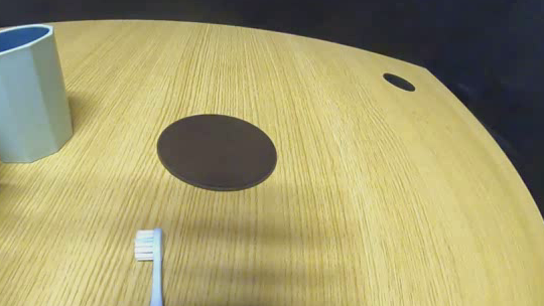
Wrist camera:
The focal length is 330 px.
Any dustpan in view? nope
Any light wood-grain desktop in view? yep
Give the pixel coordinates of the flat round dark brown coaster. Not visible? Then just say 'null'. x=217, y=152
